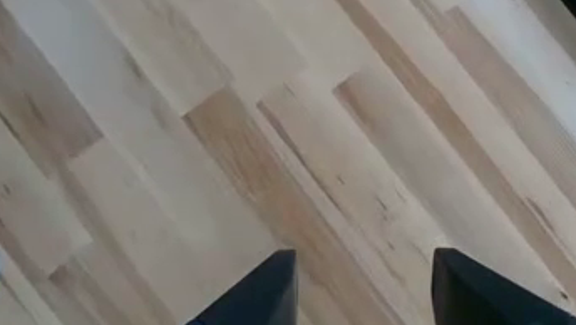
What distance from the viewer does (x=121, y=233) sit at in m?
0.345

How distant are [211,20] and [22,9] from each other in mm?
121

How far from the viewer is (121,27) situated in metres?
0.368

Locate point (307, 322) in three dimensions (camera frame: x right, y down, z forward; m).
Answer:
(0.013, 0.102, 0.345)

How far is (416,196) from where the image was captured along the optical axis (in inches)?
14.38

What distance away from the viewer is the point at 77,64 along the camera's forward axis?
14.21 inches

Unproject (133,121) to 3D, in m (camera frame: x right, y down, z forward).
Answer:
(-0.099, -0.026, 0.358)

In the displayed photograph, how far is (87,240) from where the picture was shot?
13.48 inches

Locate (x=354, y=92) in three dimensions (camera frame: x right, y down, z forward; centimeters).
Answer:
(4.6, -4.7, 37.4)

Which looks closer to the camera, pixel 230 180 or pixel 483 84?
pixel 230 180

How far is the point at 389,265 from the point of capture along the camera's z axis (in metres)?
0.356

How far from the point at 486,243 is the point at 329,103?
144 millimetres

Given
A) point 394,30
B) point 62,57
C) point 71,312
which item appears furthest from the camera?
point 394,30

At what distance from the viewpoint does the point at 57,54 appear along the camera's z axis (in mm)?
361

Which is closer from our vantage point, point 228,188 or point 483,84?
point 228,188

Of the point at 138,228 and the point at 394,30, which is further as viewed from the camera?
the point at 394,30

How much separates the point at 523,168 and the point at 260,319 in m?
0.345

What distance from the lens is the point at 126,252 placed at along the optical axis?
0.343 m

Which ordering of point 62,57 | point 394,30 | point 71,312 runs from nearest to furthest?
point 71,312, point 62,57, point 394,30

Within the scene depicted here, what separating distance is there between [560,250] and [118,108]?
31.4 centimetres

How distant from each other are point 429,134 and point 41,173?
0.833 feet

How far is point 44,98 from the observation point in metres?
0.355

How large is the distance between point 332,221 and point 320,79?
0.318 ft
